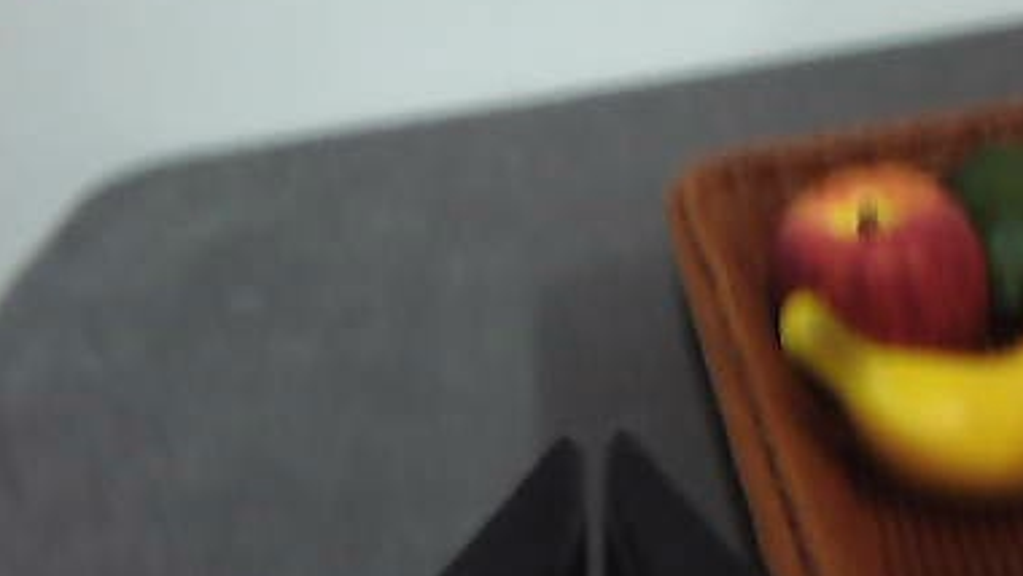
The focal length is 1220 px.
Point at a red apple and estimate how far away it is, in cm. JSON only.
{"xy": [873, 238], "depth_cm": 37.6}
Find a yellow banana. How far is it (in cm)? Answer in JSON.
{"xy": [1010, 421], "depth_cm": 32.7}
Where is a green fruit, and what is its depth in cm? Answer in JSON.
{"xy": [1021, 192], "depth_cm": 41.7}
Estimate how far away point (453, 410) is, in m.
0.456
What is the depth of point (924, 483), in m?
0.331
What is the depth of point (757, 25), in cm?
74.5
